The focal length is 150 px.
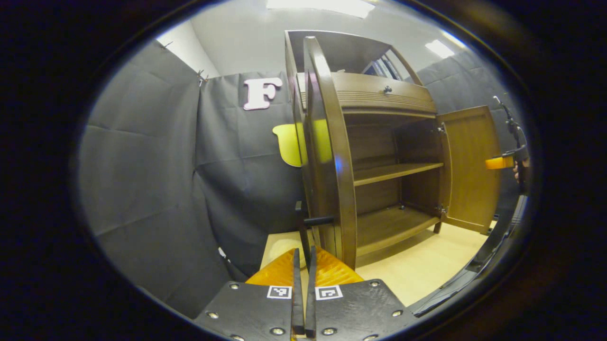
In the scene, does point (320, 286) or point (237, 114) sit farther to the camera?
point (237, 114)

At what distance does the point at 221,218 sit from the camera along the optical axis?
764 mm

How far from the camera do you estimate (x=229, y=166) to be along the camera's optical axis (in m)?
0.793

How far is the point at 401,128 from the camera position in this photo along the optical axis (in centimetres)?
72.1

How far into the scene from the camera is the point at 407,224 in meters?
0.539

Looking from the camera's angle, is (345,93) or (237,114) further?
(237,114)

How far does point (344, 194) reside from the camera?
130 millimetres

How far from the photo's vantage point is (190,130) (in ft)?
2.198

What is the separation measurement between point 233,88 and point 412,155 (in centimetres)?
127.6

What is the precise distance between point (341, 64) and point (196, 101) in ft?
3.245

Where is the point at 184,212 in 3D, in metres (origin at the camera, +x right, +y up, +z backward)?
(-0.554, -0.211, -0.530)

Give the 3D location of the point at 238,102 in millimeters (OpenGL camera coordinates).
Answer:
(-432, 546, -858)

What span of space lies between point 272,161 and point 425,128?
0.863 metres

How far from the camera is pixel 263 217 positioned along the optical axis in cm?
84.4

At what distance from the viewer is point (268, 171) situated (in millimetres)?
850

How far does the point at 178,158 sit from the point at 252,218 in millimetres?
565

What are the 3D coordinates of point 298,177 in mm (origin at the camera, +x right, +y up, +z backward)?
(-21, -30, -884)

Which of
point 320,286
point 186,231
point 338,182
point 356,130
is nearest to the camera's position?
point 320,286

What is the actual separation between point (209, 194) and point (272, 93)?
867 mm

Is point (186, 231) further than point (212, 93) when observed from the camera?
No

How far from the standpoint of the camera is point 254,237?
2.711 feet

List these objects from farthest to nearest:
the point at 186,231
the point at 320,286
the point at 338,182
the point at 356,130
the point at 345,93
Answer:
1. the point at 356,130
2. the point at 186,231
3. the point at 345,93
4. the point at 338,182
5. the point at 320,286

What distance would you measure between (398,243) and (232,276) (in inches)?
39.07
